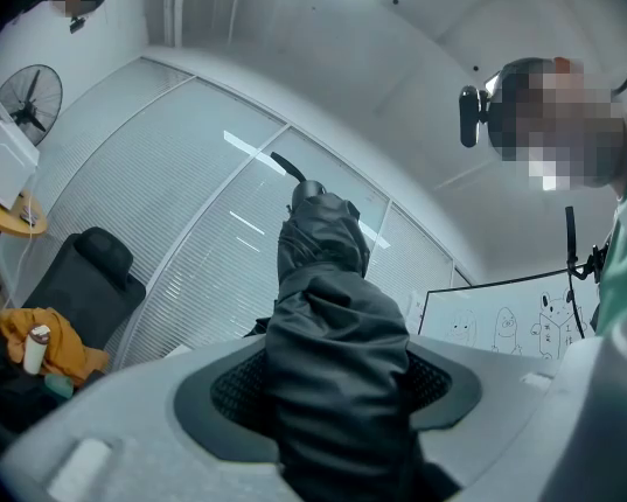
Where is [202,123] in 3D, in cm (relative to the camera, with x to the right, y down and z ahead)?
(-86.0, -96.1, 106.0)

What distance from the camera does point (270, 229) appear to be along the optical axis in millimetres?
1086

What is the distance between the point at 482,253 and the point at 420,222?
5.418ft

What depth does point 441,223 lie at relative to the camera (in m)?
1.848

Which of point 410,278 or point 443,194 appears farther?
point 443,194

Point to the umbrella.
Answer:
(333, 337)

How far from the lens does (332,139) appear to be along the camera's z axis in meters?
1.481

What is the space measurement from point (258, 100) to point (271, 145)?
54.4cm

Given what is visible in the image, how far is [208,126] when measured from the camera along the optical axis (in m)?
1.072

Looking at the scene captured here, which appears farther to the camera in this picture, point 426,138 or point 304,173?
point 426,138

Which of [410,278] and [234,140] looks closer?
[234,140]

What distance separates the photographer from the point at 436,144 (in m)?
1.617

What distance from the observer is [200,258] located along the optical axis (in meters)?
0.902

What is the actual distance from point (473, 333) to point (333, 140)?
186.0cm

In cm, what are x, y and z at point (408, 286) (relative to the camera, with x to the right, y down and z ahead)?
(81.8, 31.4, 138.9)

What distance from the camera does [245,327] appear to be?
90.5cm

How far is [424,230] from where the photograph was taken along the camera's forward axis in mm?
1643

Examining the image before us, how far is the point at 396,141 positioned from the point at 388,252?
1.482 metres
